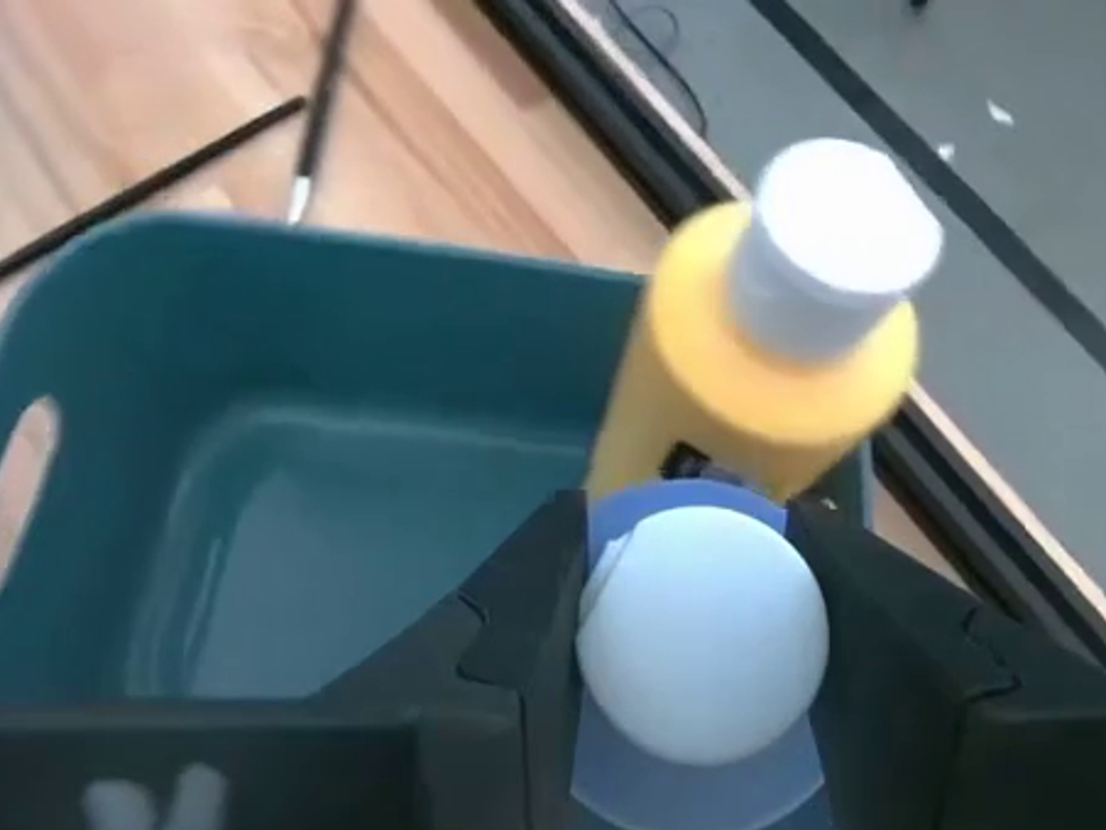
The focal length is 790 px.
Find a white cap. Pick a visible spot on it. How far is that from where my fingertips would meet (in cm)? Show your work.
Where the fingertips would meet: pixel (704, 580), depth ≈ 10.9 cm
White cap: pixel (842, 241), depth ≈ 11.4 cm
Forward = object depth − fingertip depth = 11.4 − 10.9 = 0.5 cm
Right of the fingertips ≈ 2.0 cm
Down from the fingertips ≈ -4.8 cm
Straight-line distance = √(forward² + right² + down²) = √(0.5² + 2.0² + (-4.8)²) = 5.2 cm
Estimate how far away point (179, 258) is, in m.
0.189
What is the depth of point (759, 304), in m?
0.124
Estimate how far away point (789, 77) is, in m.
1.509
